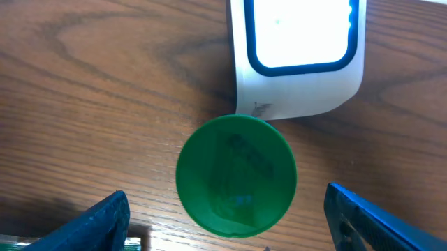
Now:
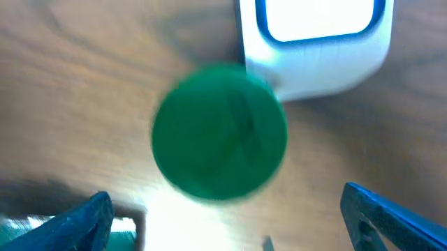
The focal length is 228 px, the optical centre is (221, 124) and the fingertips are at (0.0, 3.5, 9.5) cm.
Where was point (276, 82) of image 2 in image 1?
[266, 105]
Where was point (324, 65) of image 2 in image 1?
[308, 90]
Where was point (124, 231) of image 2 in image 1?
[130, 246]
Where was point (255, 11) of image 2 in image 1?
[246, 42]
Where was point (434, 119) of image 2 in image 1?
[411, 133]
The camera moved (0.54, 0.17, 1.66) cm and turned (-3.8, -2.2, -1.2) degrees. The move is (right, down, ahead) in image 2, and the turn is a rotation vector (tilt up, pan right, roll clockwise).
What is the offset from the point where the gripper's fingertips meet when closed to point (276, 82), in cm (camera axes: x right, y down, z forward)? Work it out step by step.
Same point in image 1: (266, 105)
Lens distortion: small
Corrected for the turn = (266, 105) rotated by (3.8, 2.2, 1.2) degrees = (276, 90)
Parallax in y = 90 - 82 = 8 px, too small to triangulate
Depth by eye ≈ 14.3 cm
Right of the camera = (x - centre x) · depth / focal length = (276 - 221) · 14.3 / 228 = 3.4 cm
Down from the camera = (y - centre y) · depth / focal length = (82 - 124) · 14.3 / 228 = -2.6 cm
From the fingertips = (right, down, depth) - fingertips = (3.4, -2.6, 14.3) - (0.0, 3.5, 9.5) = (3.4, -6.1, 4.8) cm
If I closed now, would that point be between the fingertips? no
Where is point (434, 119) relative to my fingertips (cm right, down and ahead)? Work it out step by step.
Same point in image 1: (411, 133)
Lens distortion: small
Corrected for the turn = (411, 133) rotated by (3.8, 2.2, 1.2) degrees = (426, 122)
Parallax in x = 426 - 434 = -8 px, too small to triangulate
Depth by eye ≈ 19.2 cm
Right of the camera ≈ 18.2 cm
Down from the camera ≈ -0.4 cm
From the fingertips = (right, down, depth) - fingertips = (18.2, -0.4, 19.2) - (0.0, 3.5, 9.5) = (18.2, -3.9, 9.7) cm
If I closed now, would that point be between the fingertips? no
